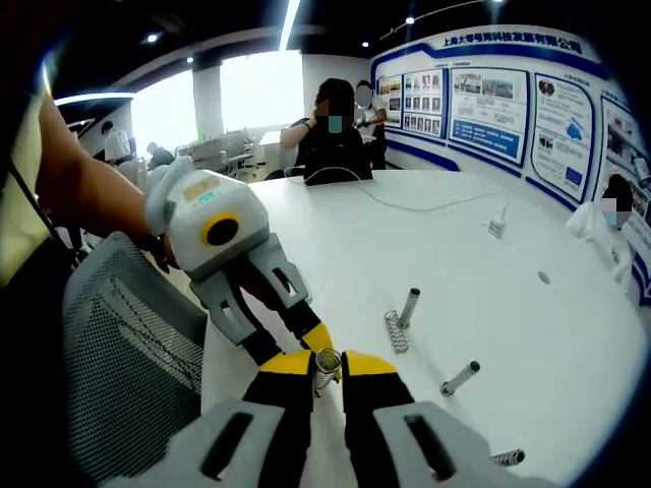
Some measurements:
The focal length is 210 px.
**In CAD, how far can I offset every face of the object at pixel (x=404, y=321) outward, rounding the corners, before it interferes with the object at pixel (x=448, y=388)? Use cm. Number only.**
8.4

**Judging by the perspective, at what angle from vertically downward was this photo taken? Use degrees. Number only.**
56

